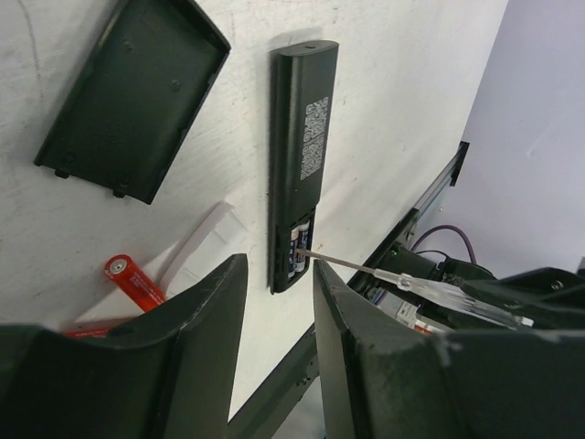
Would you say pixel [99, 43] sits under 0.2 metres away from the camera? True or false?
true
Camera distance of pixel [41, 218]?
about 10.4 centimetres
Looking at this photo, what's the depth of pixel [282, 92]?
about 15.6 centimetres
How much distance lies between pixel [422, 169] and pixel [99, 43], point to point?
about 43.1 centimetres
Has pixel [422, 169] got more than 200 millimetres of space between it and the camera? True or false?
true
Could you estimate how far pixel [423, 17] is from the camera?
about 26.6 centimetres
